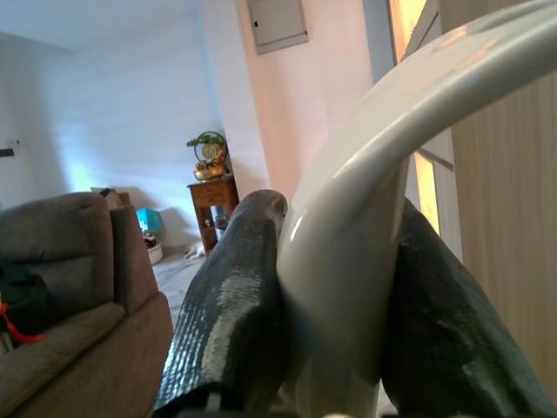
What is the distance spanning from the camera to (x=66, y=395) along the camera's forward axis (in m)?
0.92

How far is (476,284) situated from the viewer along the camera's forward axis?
0.195 ft

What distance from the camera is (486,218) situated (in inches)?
36.48

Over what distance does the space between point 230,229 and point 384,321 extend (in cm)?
3.5

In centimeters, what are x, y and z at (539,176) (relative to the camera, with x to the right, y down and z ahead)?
(65.1, -6.5, 87.0)

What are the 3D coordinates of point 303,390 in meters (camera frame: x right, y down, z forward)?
(0.005, 0.035, 0.066)

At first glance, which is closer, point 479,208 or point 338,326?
point 338,326

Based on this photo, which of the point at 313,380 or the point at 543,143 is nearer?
the point at 313,380

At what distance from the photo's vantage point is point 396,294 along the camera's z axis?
2.41 inches

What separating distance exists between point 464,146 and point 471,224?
8.23 inches

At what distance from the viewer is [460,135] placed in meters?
0.90

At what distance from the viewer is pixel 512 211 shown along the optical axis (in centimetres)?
90.5

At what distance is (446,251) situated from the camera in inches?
2.54

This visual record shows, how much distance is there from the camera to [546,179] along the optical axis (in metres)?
0.87

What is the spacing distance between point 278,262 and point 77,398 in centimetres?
115.4

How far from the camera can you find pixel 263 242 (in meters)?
0.07

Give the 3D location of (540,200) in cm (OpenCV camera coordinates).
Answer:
(66.4, -0.5, 88.1)

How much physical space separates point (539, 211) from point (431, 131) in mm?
1046

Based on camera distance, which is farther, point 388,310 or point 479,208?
point 479,208

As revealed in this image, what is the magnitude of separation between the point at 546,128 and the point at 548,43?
1.01m

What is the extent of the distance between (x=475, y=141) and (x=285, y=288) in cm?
98.7
